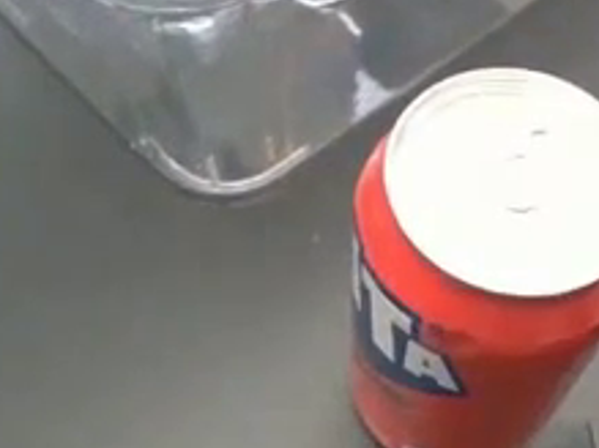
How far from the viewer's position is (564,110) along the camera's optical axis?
178 mm

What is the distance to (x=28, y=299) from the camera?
300 millimetres

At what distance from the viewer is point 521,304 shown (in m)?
0.165

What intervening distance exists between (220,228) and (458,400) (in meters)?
0.130

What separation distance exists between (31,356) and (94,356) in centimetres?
1.8

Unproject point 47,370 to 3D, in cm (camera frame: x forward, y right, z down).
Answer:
(28.8, -7.2, 4.4)

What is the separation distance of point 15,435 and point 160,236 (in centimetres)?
7.4

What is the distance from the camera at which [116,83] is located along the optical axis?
0.297 meters

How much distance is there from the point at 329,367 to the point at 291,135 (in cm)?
8.0

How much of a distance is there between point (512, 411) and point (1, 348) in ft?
0.529

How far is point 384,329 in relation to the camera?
0.192 meters

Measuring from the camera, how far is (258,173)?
1.037 feet

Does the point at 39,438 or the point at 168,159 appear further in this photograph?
the point at 168,159

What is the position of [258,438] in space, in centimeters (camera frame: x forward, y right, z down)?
(27.3, -1.2, 6.4)

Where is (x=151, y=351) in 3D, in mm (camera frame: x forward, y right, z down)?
(289, -43, 39)

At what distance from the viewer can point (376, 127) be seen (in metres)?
0.326

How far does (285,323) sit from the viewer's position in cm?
29.1

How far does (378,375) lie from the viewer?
0.713ft

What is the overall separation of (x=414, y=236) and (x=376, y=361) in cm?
5.2

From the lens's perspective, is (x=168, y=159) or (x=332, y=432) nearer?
(x=332, y=432)
